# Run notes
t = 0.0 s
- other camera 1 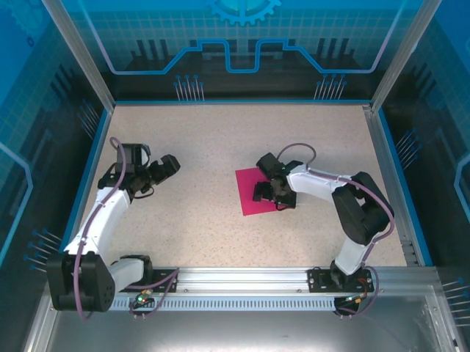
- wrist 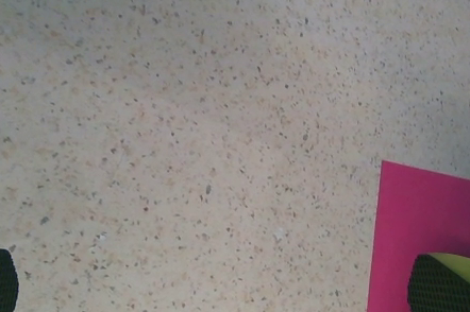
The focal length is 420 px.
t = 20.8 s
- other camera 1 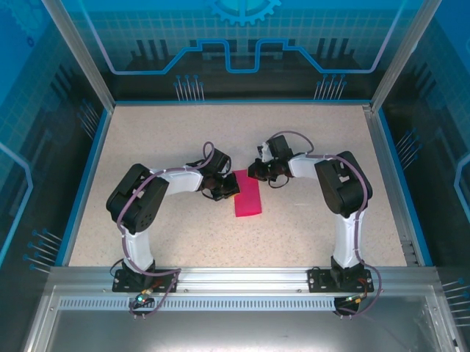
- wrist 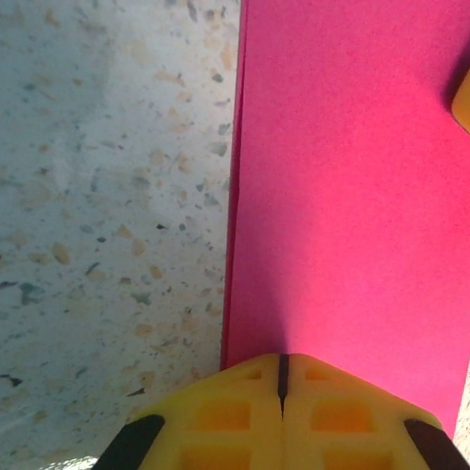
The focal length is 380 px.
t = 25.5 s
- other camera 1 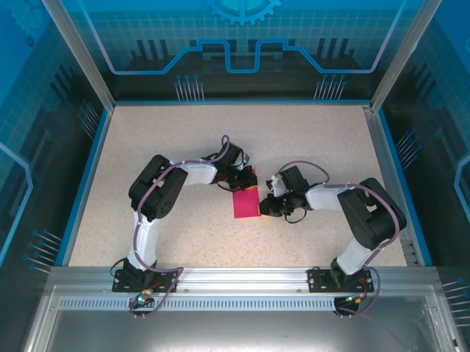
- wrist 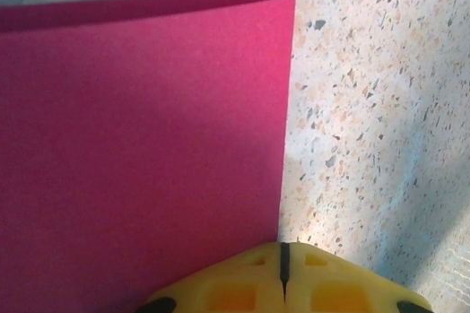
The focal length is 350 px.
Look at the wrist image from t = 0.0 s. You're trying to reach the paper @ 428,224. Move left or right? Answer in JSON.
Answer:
{"answer": "right"}
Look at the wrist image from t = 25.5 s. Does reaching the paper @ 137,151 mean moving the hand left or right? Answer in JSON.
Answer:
{"answer": "left"}
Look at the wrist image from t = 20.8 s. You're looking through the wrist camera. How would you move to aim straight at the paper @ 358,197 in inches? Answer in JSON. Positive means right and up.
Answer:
{"right_in": 0.7, "up_in": 1.6}
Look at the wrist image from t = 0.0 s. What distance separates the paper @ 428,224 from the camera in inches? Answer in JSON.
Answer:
{"answer_in": 14.2}
